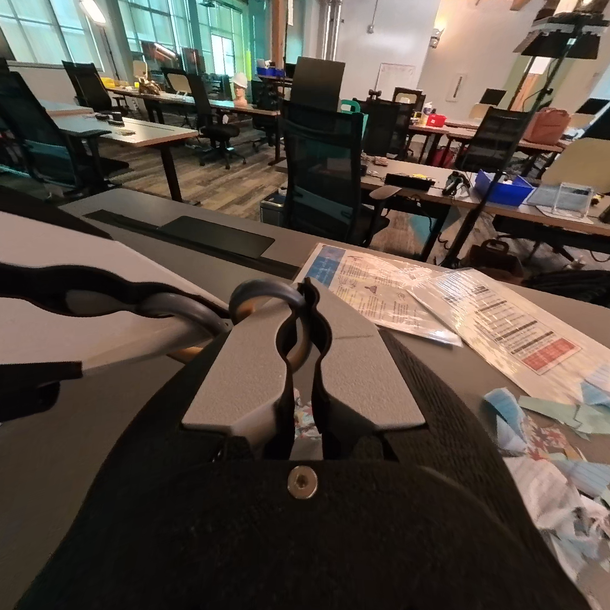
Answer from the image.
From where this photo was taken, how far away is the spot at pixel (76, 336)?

0.10 metres

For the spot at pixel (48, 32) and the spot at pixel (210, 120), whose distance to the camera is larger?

the spot at pixel (48, 32)

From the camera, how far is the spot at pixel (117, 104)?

4.51 metres

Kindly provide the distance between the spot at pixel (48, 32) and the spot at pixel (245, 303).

8.59 metres

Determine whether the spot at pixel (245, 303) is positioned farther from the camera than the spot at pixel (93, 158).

no

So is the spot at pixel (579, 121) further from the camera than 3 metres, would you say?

yes

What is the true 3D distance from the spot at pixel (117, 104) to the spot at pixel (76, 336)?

6.52 metres

